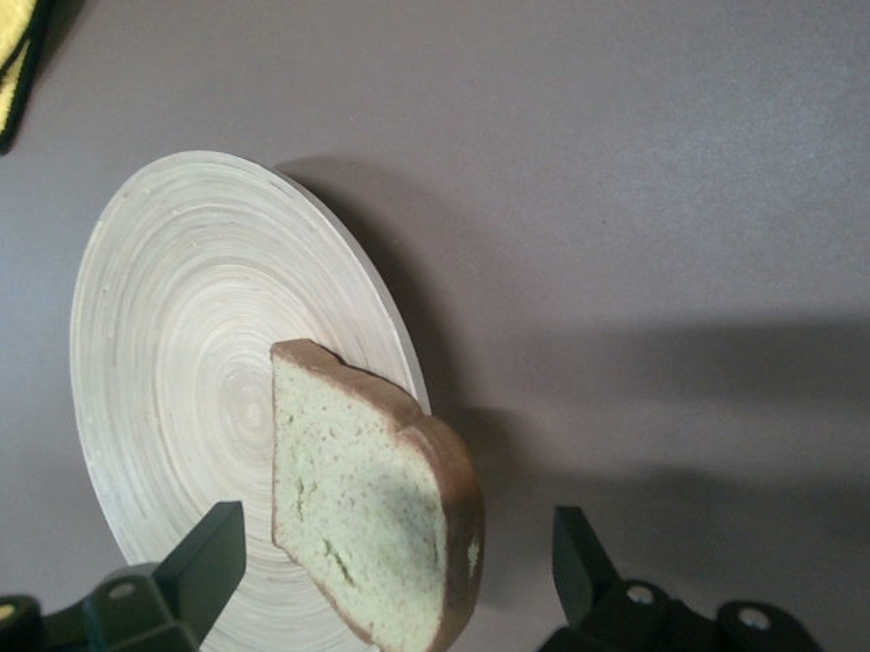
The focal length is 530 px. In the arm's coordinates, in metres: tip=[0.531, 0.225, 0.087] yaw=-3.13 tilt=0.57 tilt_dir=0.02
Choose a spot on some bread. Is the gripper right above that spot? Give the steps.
Bread: pixel (378, 503)
Going straight down, the gripper lands at: (446, 489)
Error right in the picture ≈ -0.036 m
Error up in the picture ≈ -0.017 m
Picture right, in the arm's axes = (cos(yaw), sin(yaw)) = (cos(-3.13), sin(-3.13)) = (-1.000, -0.012)
Picture up, in the arm's axes = (-sin(yaw), cos(yaw)) = (0.012, -1.000)
Move = error right × picture right + error up × picture up = -0.036 × (-1.000, -0.012) + (-0.017) × (0.012, -1.000) = (0.036, 0.017) m
New position = tip + move = (0.531, 0.225) + (0.036, 0.017) = (0.567, 0.242) m
Distance to move = √(0.036² + 0.017²) = 0.040 m
Lined up (within 0.02 m)? 0.040 ≥ 0.02, so no
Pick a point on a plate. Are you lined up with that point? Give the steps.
Plate: pixel (215, 261)
Going straight down, the gripper lands at: (446, 489)
Error right in the picture ≈ -0.185 m
Error up in the picture ≈ 0.082 m
Picture right, in the arm's axes = (cos(yaw), sin(yaw)) = (cos(-3.13), sin(-3.13)) = (-1.000, -0.012)
Picture up, in the arm's axes = (-sin(yaw), cos(yaw)) = (0.012, -1.000)
Move = error right × picture right + error up × picture up = -0.185 × (-1.000, -0.012) + 0.082 × (0.012, -1.000) = (0.186, -0.080) m
New position = tip + move = (0.531, 0.225) + (0.186, -0.080) = (0.717, 0.145) m
Distance to move = √(0.186² + (-0.080)²) = 0.202 m
Lined up (within 0.02 m)? 0.202 ≥ 0.02, so no
